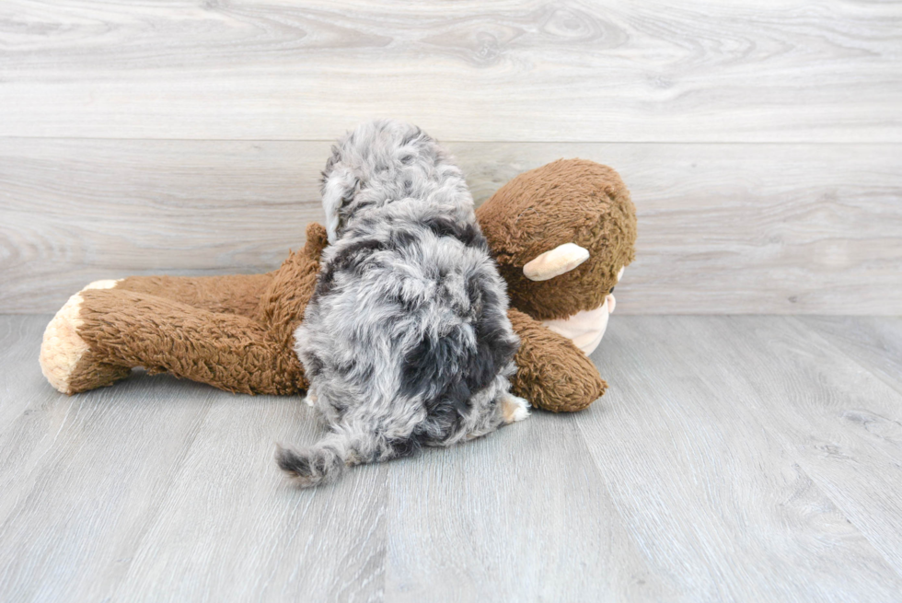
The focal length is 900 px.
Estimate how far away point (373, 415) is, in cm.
71.8
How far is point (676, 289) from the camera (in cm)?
104.0
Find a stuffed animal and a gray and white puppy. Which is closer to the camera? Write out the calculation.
Stuffed animal: at (265, 311), depth: about 83.4 cm
Gray and white puppy: at (401, 310), depth: about 71.6 cm
Compare the depths: 71.6 < 83.4
Closer to the camera: gray and white puppy
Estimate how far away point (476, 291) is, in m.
0.746
